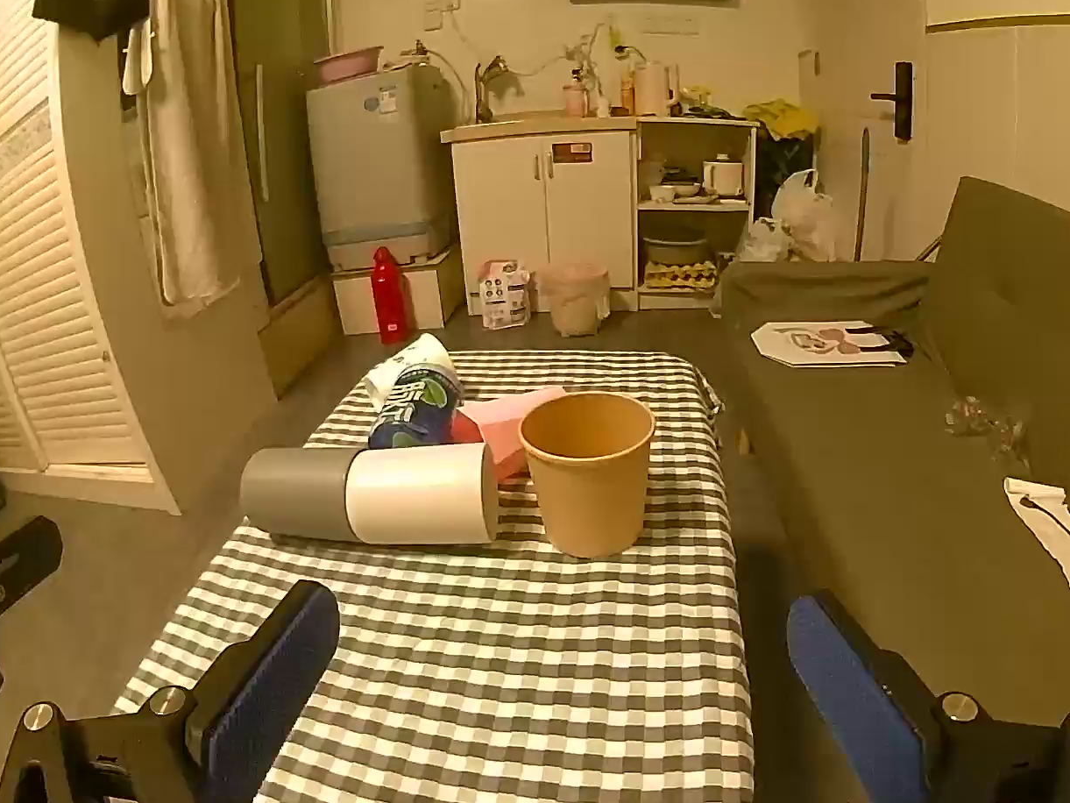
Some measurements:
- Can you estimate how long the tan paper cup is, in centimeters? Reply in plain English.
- Judging from the image, the tan paper cup is about 11.4 cm long.
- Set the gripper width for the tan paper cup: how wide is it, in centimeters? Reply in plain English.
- In reality, the tan paper cup is 7.4 cm wide.
